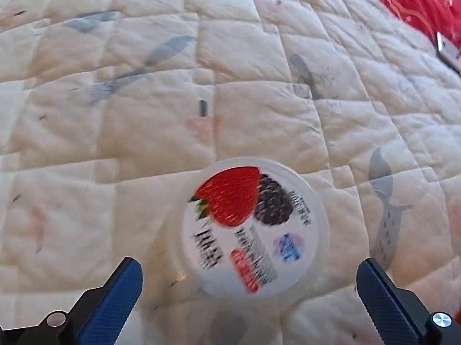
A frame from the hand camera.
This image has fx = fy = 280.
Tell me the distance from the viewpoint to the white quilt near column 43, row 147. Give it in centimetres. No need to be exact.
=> Approximately 15 cm.
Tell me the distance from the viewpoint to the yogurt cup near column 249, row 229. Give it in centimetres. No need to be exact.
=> Approximately 14 cm.
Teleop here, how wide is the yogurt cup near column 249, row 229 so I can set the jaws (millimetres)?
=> I'd say 85 mm.
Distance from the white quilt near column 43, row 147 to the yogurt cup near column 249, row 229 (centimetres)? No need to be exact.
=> Roughly 15 cm.
